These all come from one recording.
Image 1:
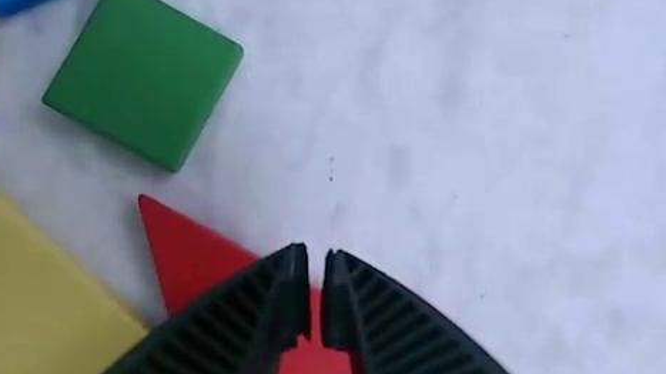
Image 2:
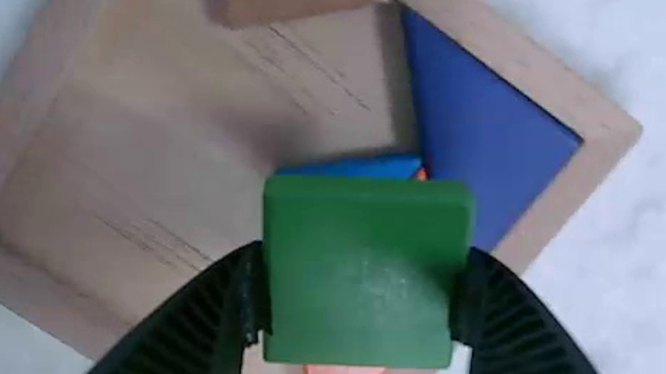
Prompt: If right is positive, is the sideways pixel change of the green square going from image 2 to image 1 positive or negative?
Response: negative

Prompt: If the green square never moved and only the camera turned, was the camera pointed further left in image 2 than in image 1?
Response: yes

